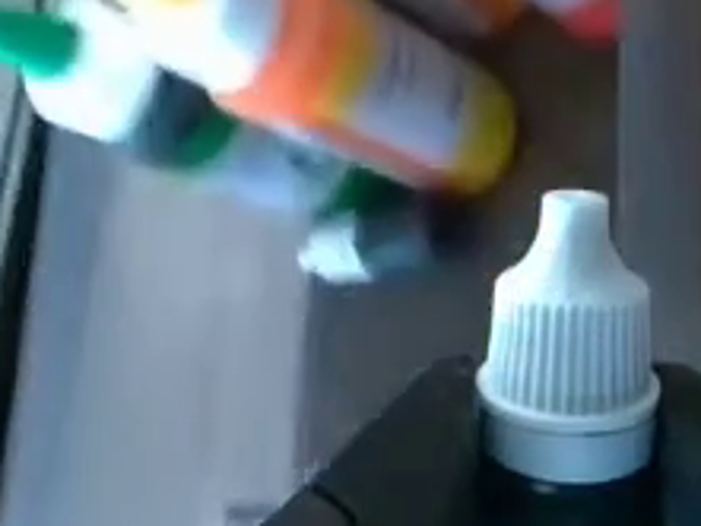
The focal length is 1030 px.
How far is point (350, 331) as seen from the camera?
10.93 inches

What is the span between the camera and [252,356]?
0.30 metres

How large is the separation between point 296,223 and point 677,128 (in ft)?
0.43

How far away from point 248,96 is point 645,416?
13.5 centimetres

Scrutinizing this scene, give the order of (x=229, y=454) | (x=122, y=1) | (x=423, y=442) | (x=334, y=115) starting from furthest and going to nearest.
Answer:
1. (x=229, y=454)
2. (x=334, y=115)
3. (x=122, y=1)
4. (x=423, y=442)

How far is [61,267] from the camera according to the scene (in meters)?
0.38

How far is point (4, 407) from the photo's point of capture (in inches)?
14.82

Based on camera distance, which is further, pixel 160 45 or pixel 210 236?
pixel 210 236

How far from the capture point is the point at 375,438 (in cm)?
8.6

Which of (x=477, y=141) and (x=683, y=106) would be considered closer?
(x=683, y=106)

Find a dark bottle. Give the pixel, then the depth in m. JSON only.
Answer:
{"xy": [572, 343], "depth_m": 0.088}

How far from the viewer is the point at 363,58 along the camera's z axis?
21.4 cm

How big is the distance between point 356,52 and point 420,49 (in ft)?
0.07

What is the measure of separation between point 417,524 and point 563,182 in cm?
18.1

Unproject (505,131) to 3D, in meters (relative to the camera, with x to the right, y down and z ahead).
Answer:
(0.038, -0.032, 0.249)

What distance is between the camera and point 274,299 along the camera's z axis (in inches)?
11.85

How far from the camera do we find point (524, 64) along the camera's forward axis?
25.3cm

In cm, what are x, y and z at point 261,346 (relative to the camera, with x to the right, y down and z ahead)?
(-2.4, 2.4, 30.1)
